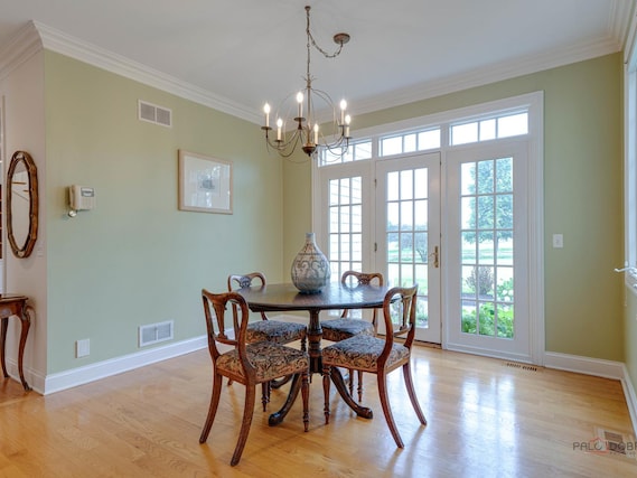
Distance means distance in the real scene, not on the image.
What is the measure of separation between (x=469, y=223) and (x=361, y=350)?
204cm

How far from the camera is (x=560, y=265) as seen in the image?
10.5 feet

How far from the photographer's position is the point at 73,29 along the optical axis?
2818 mm

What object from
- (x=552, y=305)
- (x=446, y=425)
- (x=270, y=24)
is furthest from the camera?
(x=552, y=305)

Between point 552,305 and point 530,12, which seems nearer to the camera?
point 530,12

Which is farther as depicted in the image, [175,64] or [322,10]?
[175,64]

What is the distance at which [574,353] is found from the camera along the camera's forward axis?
3.16m

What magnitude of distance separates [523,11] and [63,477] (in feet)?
12.6

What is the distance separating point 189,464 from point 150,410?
0.78m

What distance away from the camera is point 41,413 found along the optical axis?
8.29ft

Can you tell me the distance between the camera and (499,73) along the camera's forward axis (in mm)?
3457

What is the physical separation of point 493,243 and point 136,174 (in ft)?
10.9

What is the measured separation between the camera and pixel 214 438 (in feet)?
7.17

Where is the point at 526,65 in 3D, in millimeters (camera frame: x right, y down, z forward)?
(1822, -1517, 3316)

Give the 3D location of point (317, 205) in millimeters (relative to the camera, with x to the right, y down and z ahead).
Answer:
(-11, -420, 4762)

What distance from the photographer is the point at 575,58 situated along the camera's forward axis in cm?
311

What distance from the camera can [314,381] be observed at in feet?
9.97

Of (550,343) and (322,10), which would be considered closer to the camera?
(322,10)

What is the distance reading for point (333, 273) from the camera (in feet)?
15.5

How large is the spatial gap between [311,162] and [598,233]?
308 cm

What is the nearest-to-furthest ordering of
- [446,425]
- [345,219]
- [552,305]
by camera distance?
[446,425] < [552,305] < [345,219]

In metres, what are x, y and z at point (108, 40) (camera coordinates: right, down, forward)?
(-1.63, -1.54, 2.97)

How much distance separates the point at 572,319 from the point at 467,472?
78.9 inches
